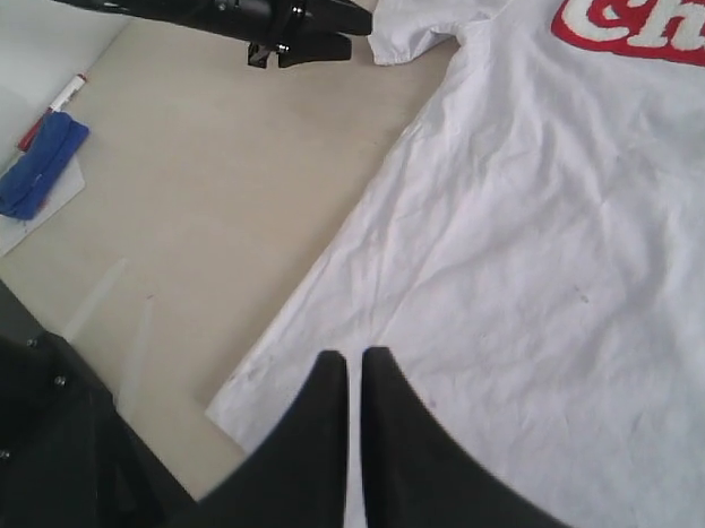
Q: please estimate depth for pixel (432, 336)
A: 37.8 cm
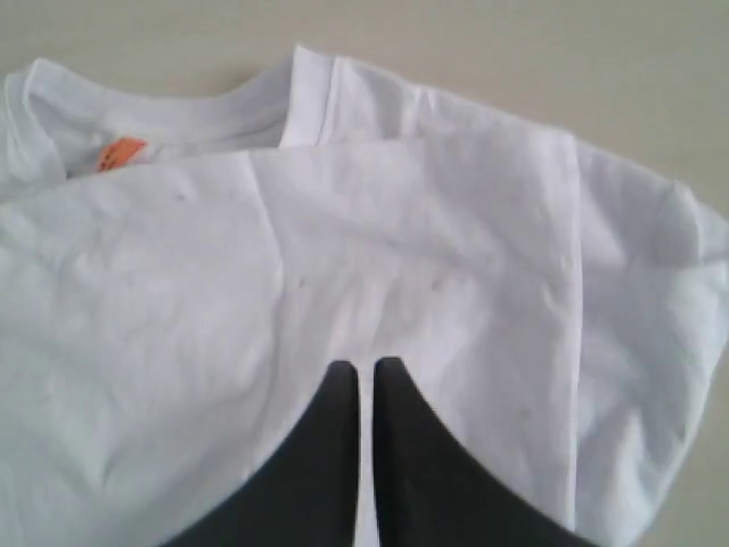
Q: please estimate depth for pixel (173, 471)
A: 24.4 cm
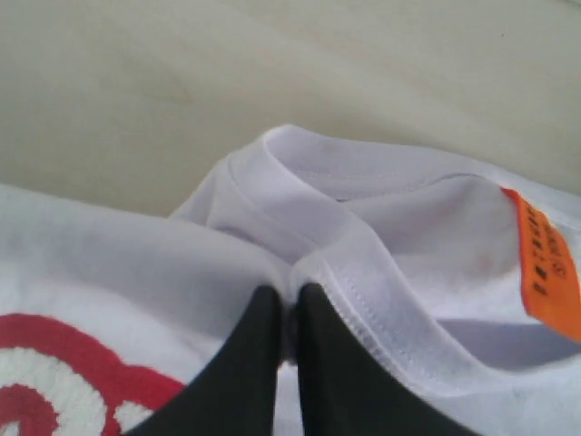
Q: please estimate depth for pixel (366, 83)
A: 17.4 cm
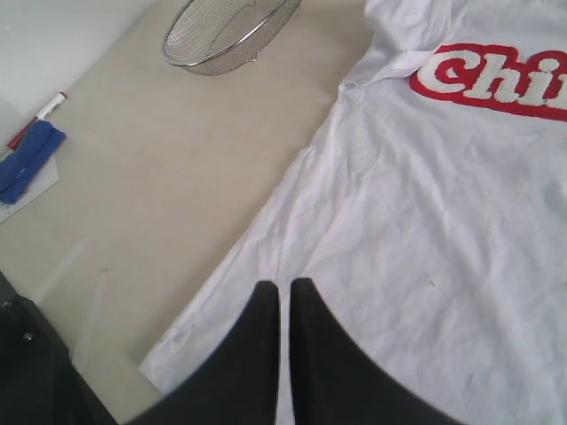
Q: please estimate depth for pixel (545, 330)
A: 30.9 cm
